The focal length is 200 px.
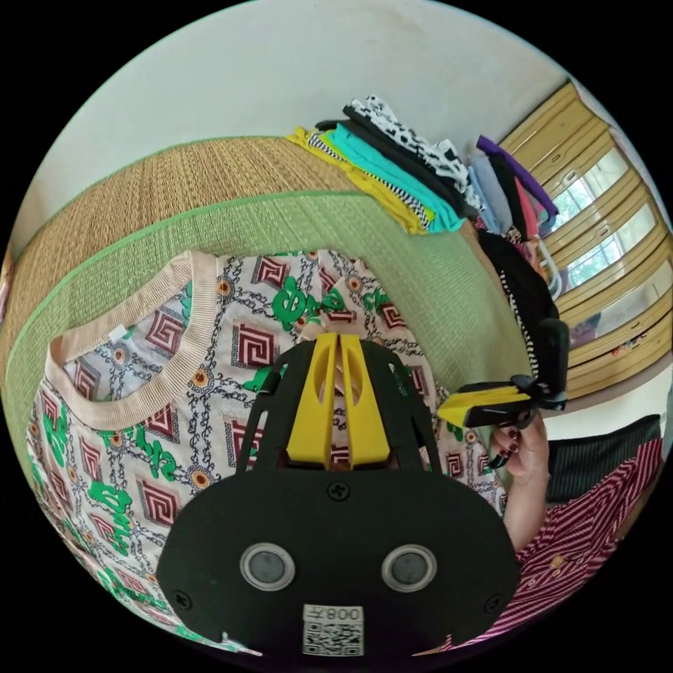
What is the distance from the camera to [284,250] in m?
0.221

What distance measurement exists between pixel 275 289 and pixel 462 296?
37.8cm

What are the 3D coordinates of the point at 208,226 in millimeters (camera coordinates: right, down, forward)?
(-160, -143, 185)

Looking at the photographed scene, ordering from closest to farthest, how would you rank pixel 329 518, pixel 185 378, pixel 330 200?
pixel 329 518 → pixel 185 378 → pixel 330 200

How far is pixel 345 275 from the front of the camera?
23.7cm

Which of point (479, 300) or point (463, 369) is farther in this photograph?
point (479, 300)

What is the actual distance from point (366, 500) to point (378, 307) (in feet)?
0.730

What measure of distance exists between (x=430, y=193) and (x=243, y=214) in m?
0.319

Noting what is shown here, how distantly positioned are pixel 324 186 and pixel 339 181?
2.33 inches

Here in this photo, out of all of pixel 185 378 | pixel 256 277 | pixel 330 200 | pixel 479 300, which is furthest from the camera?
pixel 479 300

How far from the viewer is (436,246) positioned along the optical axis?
0.395m

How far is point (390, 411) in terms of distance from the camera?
0.076 m

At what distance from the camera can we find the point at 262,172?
250 mm

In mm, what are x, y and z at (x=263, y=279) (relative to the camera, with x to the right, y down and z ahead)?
(-78, -66, 190)

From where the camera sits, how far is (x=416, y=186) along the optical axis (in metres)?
0.282

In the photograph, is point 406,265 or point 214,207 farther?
point 406,265

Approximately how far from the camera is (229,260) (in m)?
0.173

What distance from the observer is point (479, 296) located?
41.5cm

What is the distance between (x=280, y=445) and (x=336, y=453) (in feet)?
0.397

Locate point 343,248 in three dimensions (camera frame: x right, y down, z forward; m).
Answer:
(0.007, -0.136, 0.264)

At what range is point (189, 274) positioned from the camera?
15.3cm

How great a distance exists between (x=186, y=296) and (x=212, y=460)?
149 mm

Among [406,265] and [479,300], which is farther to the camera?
[479,300]
